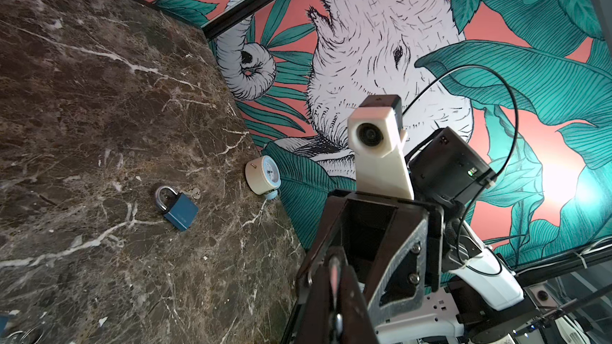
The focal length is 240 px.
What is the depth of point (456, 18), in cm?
65.1
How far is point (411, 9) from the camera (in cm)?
66.7
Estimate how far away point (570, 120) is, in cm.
63.6
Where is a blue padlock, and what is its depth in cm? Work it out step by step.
Pixel: (181, 213)
Edges: (156, 190), (192, 221)
Apparent size = √((192 - 156)² + (221 - 190)²) = 48 px
Physical size ≈ 7.0 cm
Distance = focal length · physical size / apparent size = 240 · 7.0 / 48 = 35.0 cm
